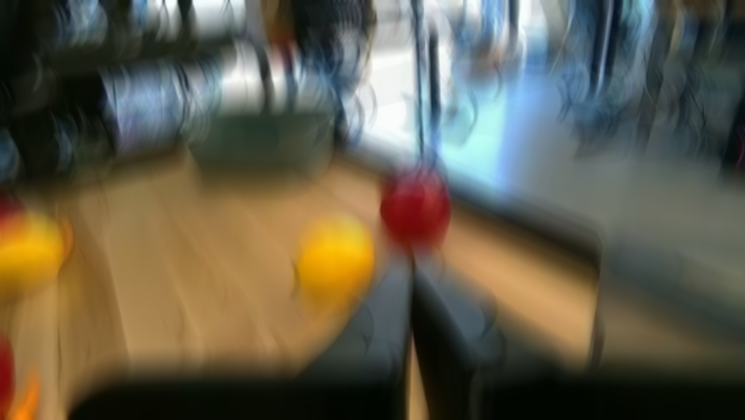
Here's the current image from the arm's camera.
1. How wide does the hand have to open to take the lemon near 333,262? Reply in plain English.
2.5 inches wide.
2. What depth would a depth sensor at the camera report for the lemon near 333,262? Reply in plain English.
Estimated at 12.5 inches.
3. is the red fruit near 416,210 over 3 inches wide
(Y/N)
N
